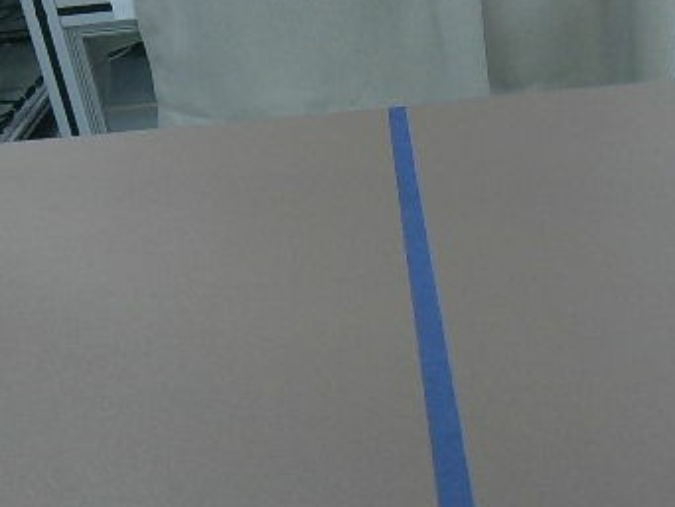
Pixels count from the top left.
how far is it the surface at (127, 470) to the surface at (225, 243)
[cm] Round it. Estimated: 15 cm.
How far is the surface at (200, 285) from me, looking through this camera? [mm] Estimated at 398 mm.
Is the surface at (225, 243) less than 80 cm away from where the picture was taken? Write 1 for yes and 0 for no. 1
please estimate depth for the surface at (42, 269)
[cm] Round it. Somewhere near 43 cm.
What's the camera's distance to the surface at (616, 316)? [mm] I'd estimate 338 mm.
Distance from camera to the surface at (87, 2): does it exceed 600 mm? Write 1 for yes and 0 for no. 1
